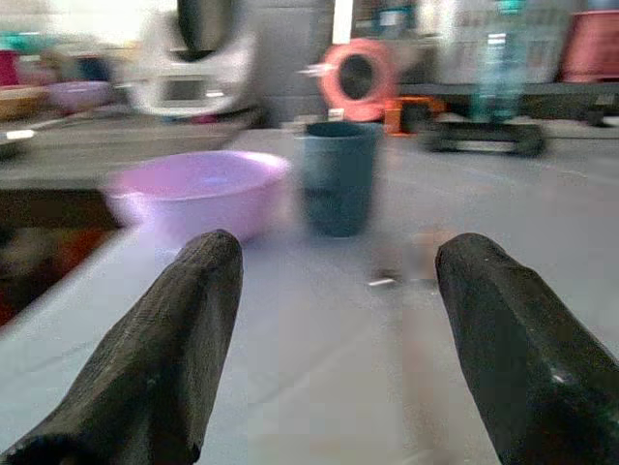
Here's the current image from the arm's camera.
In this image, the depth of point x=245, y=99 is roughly 91.7 cm.
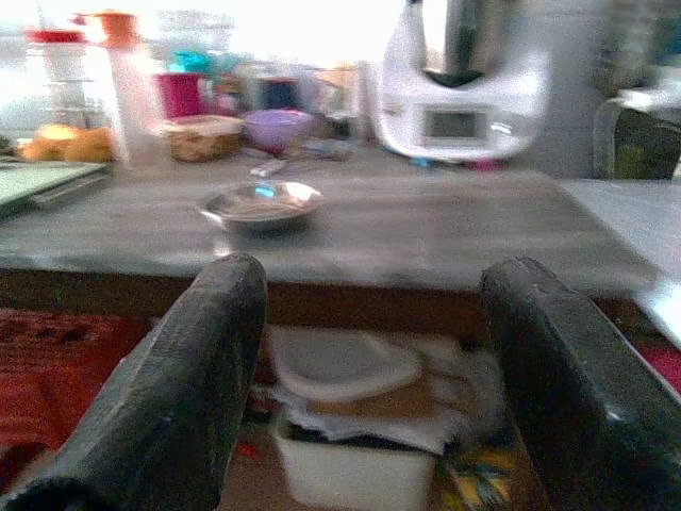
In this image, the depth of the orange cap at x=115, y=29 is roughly 63.2 cm.
